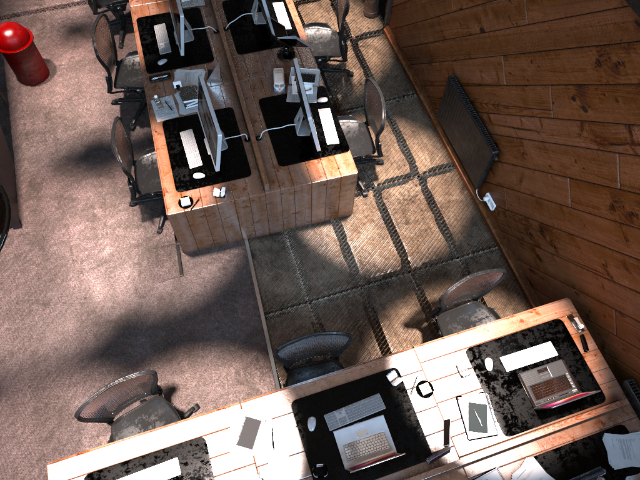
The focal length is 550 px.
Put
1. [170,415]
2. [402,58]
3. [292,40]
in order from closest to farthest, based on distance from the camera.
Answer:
[170,415] < [292,40] < [402,58]

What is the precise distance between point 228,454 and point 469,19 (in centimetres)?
420

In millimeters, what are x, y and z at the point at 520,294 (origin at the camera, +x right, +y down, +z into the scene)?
(1920, 524, 5311)

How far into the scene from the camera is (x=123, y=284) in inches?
207

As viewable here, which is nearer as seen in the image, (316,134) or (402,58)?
(316,134)

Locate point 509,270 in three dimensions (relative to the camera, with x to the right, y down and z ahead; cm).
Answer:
(186, 30, 543)

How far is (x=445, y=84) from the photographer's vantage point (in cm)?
584

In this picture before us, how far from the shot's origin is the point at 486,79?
5039 mm

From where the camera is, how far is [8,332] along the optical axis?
502 centimetres

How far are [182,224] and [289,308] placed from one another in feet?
4.10

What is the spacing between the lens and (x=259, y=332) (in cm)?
507

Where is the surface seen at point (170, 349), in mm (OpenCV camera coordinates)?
(-1337, 979, 4973)

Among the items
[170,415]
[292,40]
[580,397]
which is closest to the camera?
[580,397]

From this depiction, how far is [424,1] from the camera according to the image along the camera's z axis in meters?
5.82

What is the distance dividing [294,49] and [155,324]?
3061 millimetres

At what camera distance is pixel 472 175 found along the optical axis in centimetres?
561

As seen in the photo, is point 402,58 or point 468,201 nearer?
point 468,201

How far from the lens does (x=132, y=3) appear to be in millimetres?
6062

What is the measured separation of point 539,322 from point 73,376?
3.96 metres

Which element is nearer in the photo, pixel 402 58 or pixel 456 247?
pixel 456 247

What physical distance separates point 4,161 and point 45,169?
394 mm

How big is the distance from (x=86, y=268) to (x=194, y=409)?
70.1 inches

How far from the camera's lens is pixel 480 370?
13.8ft
